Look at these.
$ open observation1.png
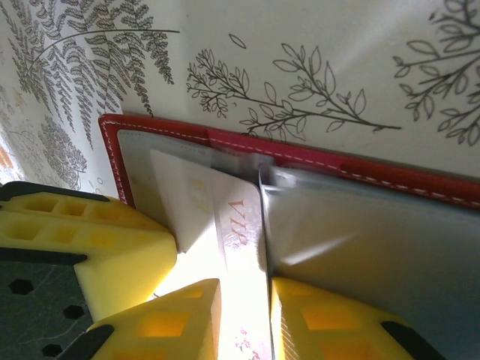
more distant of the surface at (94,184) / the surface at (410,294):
the surface at (94,184)
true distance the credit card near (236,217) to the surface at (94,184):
124 mm
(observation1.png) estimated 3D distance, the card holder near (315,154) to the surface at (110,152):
93 mm
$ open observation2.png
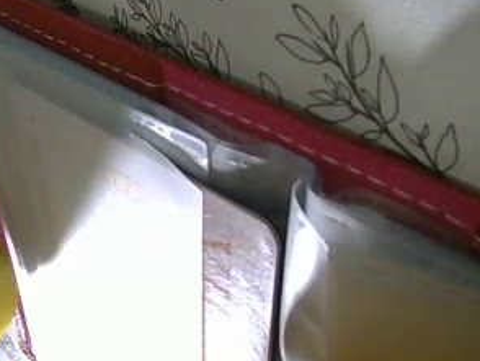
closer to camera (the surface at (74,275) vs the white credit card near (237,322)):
the white credit card near (237,322)
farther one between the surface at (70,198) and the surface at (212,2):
the surface at (70,198)
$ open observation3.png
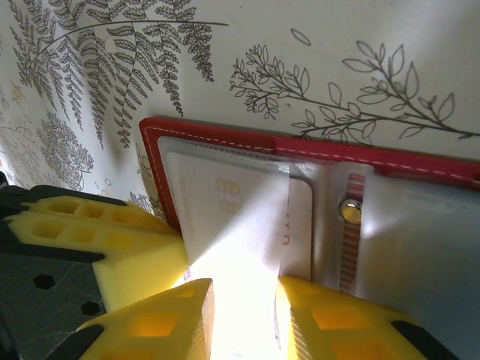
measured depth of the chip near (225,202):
94 mm
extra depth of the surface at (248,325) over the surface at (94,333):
55 mm
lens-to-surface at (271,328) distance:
107 mm
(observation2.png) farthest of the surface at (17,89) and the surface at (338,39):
the surface at (17,89)
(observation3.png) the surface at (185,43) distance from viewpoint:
87 mm
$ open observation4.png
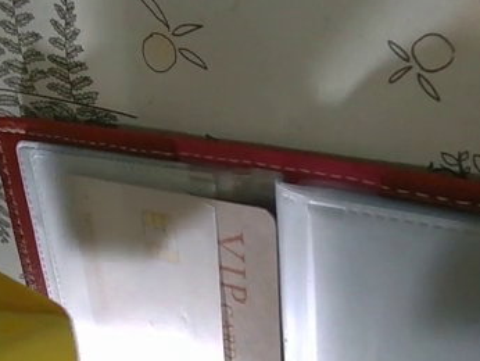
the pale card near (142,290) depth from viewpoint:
129 mm
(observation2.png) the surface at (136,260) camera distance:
100 mm
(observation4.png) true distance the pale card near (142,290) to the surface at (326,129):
63 mm
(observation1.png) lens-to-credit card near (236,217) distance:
90 mm
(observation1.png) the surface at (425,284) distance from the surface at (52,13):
164 mm
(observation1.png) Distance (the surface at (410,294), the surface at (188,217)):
73 mm
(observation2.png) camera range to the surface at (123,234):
99 mm
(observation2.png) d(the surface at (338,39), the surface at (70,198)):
59 mm
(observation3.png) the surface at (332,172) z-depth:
71 mm
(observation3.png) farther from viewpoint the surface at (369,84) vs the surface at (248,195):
the surface at (248,195)
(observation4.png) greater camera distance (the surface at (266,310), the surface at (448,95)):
the surface at (266,310)
